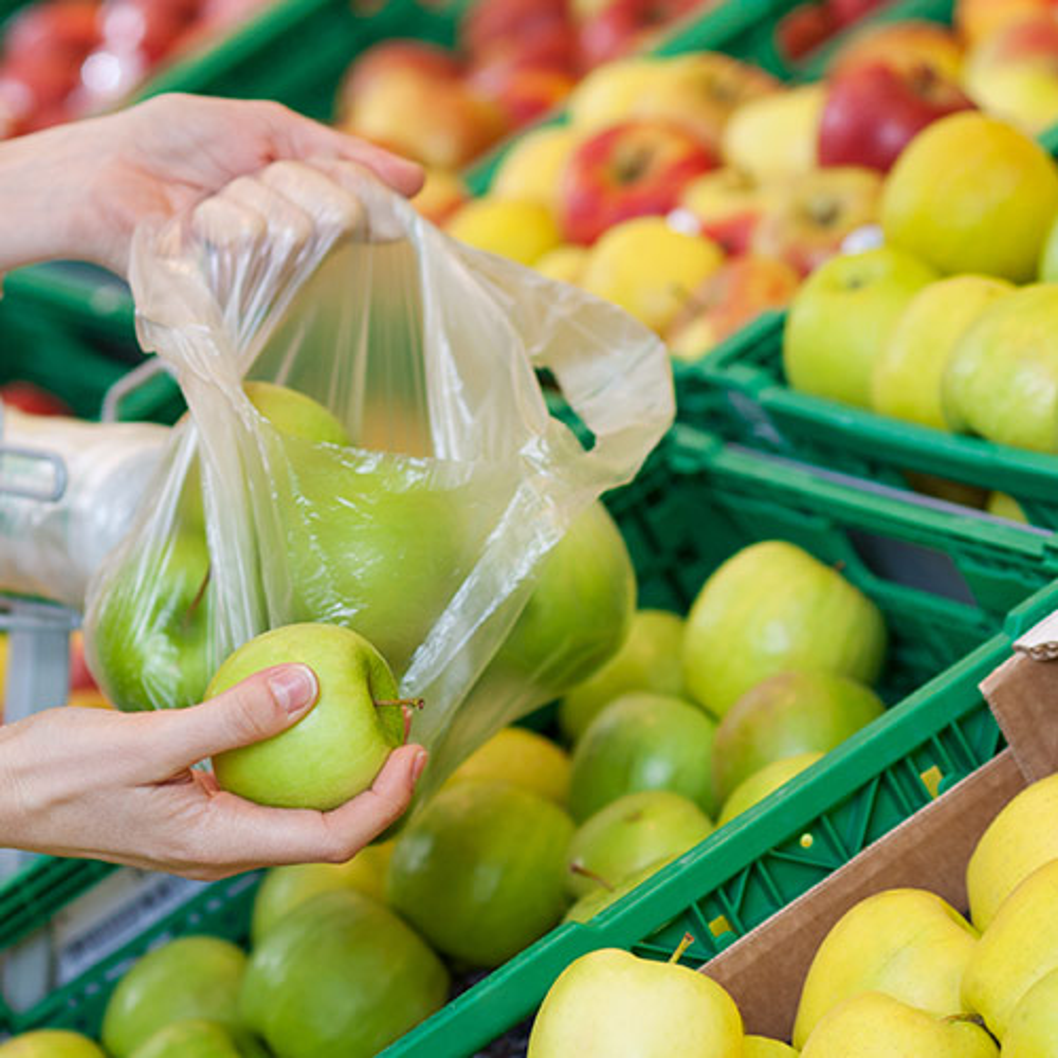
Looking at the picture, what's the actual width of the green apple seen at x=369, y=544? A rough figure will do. 8 cm
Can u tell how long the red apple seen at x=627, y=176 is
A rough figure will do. 9 cm
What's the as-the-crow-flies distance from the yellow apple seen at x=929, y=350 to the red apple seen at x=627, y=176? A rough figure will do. 41 cm
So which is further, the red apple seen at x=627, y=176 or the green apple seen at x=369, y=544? the red apple
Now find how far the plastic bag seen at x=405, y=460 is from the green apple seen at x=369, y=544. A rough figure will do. 3 cm
